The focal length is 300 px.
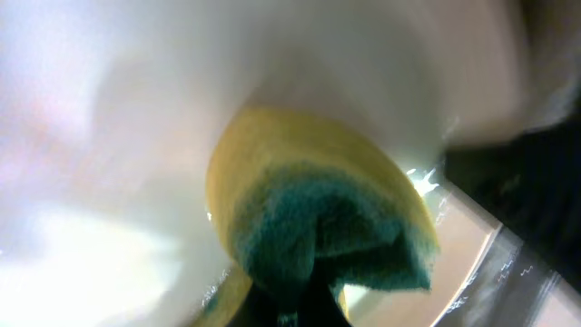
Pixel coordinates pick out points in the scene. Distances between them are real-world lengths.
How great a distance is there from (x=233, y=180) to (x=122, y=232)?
0.119 ft

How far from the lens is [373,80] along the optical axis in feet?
0.288

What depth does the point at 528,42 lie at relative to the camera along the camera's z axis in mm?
101

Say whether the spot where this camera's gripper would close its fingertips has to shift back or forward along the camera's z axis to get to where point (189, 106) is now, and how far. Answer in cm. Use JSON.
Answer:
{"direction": "back", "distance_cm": 2.0}

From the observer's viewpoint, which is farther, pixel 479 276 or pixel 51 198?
pixel 479 276

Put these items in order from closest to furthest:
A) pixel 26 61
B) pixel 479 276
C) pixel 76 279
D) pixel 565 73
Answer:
pixel 26 61
pixel 76 279
pixel 565 73
pixel 479 276

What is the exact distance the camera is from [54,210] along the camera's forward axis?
79mm

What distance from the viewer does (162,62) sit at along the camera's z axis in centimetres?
7.0

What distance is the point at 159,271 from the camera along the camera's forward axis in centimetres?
9.4

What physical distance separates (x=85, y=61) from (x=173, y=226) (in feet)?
0.161

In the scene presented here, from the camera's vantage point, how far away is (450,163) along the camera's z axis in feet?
0.358

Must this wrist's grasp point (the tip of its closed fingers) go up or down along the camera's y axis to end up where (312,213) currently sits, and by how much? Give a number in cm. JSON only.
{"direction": "up", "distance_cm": 1.9}

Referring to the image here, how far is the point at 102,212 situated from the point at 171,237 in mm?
20

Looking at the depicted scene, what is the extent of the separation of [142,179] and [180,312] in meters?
0.054

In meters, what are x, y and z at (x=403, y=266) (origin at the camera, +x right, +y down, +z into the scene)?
(0.040, 0.036, 0.104)

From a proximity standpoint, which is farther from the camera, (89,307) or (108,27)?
(89,307)

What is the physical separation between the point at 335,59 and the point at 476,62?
0.175 ft

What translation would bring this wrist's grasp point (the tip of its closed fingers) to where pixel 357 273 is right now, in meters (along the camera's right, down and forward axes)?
(0.023, 0.003, 0.003)

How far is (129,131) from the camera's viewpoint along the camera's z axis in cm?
7.5

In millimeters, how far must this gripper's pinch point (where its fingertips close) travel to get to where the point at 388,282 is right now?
37

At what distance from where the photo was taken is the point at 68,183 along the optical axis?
0.077 m

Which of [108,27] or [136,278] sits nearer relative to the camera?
[108,27]

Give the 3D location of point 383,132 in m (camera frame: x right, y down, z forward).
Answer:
(0.030, -0.010, 0.095)

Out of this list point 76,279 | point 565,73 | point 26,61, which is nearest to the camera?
point 26,61

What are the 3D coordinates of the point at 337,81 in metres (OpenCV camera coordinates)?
(0.013, -0.024, 0.084)

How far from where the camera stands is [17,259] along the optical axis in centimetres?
8.1

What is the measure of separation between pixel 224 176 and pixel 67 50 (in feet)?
0.155
